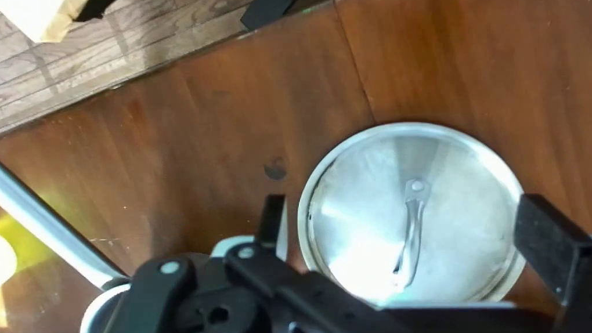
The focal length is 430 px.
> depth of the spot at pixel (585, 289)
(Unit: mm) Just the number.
89
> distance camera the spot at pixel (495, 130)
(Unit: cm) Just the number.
30.8
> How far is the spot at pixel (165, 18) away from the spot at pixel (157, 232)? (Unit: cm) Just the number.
95.6
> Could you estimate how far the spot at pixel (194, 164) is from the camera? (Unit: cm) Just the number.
39.4
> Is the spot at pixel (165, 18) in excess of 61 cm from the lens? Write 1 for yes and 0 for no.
1
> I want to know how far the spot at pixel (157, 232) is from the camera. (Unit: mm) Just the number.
427
